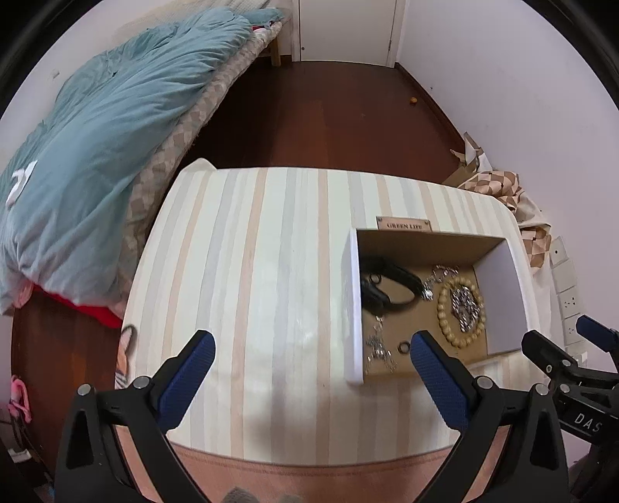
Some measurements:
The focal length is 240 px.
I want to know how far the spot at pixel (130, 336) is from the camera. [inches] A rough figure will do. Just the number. 8
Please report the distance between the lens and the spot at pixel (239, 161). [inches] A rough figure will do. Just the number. 37
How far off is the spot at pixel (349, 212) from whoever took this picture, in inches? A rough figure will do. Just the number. 11
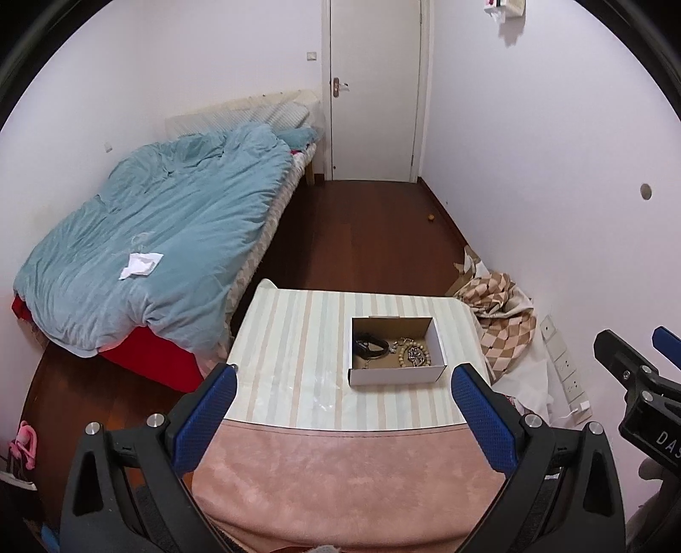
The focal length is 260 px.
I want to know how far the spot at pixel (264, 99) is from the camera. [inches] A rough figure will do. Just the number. 70
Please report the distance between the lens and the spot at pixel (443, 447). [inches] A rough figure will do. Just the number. 15
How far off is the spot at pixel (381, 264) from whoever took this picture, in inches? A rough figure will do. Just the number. 59
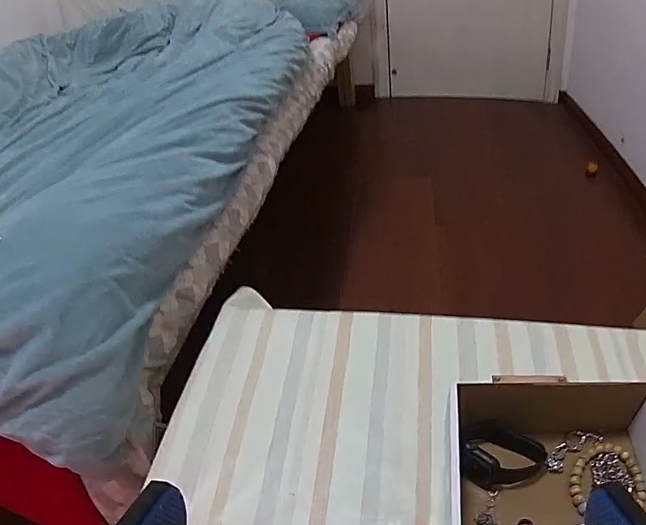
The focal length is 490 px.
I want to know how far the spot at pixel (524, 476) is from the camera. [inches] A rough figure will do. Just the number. 13
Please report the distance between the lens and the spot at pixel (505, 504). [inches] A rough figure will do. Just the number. 13
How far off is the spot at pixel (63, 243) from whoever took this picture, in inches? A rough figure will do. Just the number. 18
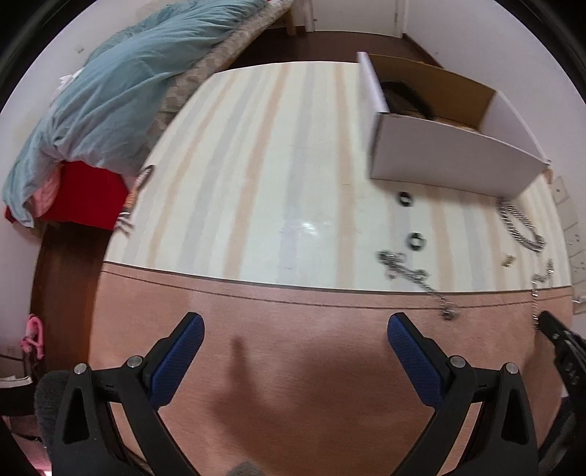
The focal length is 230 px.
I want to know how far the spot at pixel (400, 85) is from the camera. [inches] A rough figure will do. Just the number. 7
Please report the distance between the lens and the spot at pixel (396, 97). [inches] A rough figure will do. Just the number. 7
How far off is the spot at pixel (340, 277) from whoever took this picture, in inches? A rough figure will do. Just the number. 6
